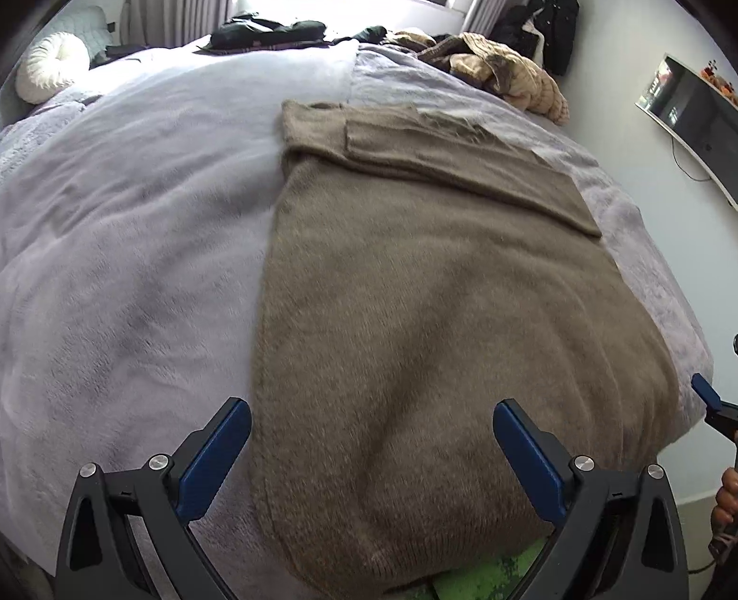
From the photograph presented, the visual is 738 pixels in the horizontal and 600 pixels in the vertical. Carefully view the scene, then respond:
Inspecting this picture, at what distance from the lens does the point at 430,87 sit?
516 mm

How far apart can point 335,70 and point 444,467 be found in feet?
2.147

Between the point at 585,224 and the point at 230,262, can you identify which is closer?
the point at 230,262

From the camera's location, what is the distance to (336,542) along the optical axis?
85mm

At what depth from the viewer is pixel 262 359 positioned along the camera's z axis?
0.130 meters

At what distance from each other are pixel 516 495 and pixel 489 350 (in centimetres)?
8.9

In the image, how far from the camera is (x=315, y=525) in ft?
0.287

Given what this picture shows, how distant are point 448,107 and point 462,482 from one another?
0.551m

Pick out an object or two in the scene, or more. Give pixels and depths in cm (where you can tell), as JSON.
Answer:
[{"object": "round white cushion", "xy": [54, 66]}, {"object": "brown knit sweater", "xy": [416, 286], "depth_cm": 17.8}, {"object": "wall screen", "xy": [695, 125]}]

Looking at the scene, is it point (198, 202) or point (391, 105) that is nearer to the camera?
point (198, 202)

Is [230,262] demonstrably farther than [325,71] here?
No

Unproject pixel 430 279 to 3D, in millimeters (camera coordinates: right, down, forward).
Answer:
(39, -13, 186)

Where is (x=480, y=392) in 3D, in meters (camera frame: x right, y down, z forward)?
(0.060, 0.049, 0.145)

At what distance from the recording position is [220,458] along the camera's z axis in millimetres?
76

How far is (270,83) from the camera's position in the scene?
36.1 cm

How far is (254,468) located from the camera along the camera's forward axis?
10.1cm

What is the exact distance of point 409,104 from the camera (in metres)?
0.384

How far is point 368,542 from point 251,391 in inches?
3.38
